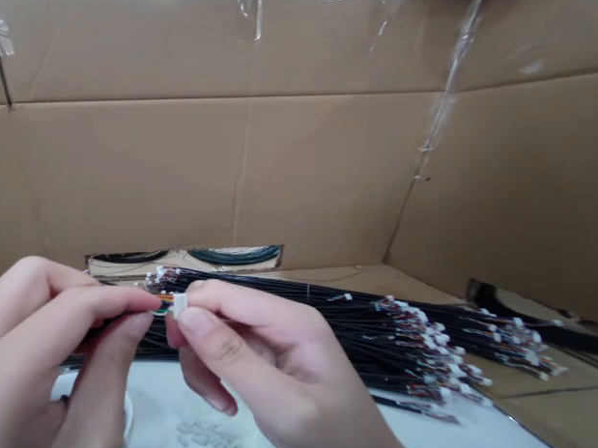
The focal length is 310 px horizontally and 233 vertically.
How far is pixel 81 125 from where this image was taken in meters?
0.395

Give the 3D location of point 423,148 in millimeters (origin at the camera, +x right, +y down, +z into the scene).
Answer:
(199, -180, 713)

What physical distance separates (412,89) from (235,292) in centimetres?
64.5

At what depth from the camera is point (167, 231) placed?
550 mm

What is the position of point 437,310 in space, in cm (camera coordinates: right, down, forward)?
(17.9, 16.7, 57.7)

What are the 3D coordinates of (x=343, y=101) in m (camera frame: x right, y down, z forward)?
(0.063, -0.270, 0.601)

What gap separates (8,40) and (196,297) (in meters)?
0.529

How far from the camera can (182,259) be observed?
2.261 ft

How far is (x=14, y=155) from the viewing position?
1.168 feet

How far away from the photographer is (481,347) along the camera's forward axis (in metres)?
0.544

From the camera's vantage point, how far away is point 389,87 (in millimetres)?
625

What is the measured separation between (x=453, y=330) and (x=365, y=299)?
0.105 meters

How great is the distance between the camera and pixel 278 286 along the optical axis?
572 millimetres

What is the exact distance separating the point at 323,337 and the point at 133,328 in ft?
0.245

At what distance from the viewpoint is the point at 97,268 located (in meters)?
0.549

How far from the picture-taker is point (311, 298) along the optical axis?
558mm

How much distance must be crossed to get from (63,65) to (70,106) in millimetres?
70
